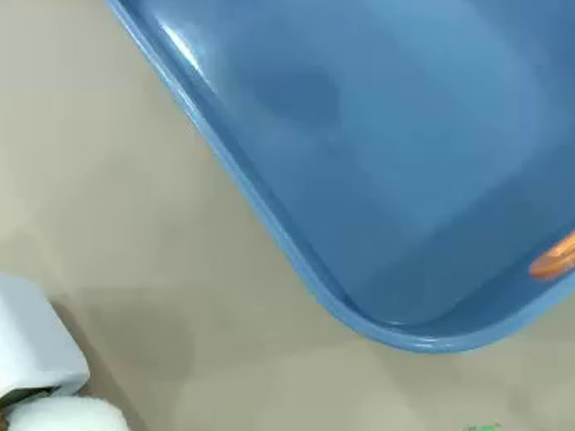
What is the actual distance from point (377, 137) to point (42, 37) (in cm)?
17.9

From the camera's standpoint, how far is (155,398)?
0.24m

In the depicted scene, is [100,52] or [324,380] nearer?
[324,380]

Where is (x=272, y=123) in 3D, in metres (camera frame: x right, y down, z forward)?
(-0.006, -0.039, 0.257)

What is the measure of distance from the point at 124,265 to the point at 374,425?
12.6 centimetres

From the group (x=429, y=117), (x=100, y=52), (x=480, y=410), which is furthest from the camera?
(x=100, y=52)

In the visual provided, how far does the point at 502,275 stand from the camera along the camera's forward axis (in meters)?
0.22

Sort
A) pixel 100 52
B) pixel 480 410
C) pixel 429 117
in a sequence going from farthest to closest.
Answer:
pixel 100 52 → pixel 429 117 → pixel 480 410

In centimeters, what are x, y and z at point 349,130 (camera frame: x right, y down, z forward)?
(2.6, -3.6, 25.3)

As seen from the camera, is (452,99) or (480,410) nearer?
(480,410)

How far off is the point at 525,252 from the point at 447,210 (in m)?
0.04

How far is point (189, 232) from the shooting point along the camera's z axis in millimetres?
256

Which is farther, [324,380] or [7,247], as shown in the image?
[7,247]

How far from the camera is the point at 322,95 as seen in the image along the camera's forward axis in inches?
10.16

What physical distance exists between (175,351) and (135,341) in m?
0.02

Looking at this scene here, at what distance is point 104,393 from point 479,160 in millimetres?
188

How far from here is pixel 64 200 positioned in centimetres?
26.6

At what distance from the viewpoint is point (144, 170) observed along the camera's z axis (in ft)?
0.87

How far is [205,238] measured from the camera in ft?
0.83

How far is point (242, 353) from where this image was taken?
0.24 metres

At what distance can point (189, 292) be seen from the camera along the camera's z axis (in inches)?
9.84

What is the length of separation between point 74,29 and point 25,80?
0.04 meters

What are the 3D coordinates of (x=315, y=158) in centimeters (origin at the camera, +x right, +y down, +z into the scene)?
(1.2, -2.4, 25.1)
